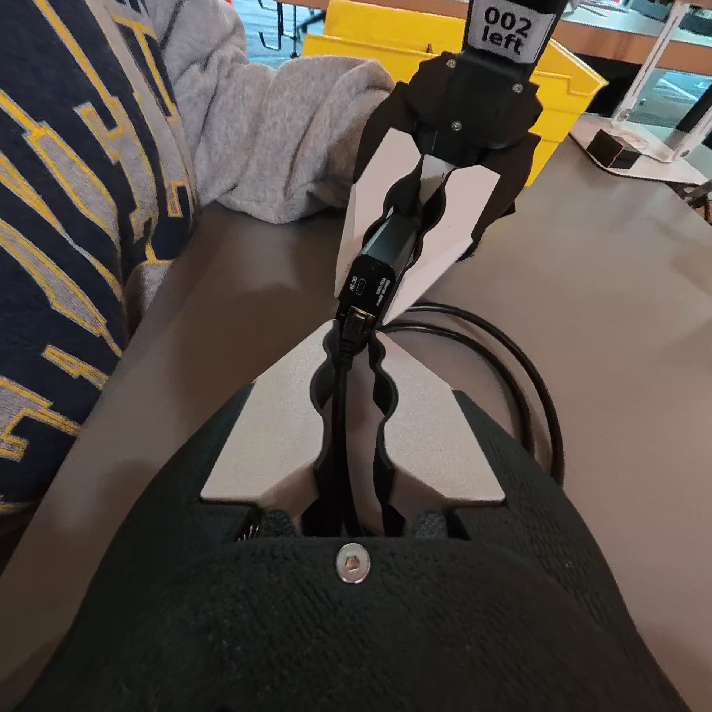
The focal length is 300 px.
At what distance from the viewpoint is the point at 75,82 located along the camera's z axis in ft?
0.447

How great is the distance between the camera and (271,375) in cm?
10.1

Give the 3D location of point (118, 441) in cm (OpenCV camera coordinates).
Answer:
(-12.7, 4.6, 16.0)

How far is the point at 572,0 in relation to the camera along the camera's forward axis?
538mm

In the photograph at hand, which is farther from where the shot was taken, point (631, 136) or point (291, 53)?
point (291, 53)

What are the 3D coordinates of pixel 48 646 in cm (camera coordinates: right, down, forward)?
(-11.9, 11.3, 11.6)

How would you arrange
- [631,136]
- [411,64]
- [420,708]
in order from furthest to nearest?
1. [631,136]
2. [411,64]
3. [420,708]

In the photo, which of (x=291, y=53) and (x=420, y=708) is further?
(x=291, y=53)

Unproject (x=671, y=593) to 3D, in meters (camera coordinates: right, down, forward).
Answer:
(0.156, 0.117, 0.147)

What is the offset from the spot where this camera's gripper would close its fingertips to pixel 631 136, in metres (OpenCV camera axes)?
(0.444, -0.339, 0.327)

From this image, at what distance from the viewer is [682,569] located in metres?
0.154

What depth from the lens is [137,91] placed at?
166 mm

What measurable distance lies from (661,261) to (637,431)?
22.9cm

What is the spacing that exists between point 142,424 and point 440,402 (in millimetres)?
165

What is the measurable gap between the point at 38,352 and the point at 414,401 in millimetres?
164

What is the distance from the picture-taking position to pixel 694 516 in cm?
17.0

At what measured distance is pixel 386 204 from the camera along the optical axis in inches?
6.41

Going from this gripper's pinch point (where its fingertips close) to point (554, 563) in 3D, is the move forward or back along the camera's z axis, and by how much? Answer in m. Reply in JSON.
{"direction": "back", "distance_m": 0.100}

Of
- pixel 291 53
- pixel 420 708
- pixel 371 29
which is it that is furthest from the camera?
pixel 291 53

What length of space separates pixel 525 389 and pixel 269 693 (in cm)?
21.2

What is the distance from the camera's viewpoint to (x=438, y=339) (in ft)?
0.728

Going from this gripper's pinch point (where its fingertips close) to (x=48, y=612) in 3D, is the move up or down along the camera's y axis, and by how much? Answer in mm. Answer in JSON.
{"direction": "down", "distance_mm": 117}

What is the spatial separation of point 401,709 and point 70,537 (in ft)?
0.561

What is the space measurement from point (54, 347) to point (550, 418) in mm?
269

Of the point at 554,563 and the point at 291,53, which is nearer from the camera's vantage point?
the point at 554,563

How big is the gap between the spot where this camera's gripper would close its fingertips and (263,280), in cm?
12.0

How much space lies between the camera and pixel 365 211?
0.533 ft
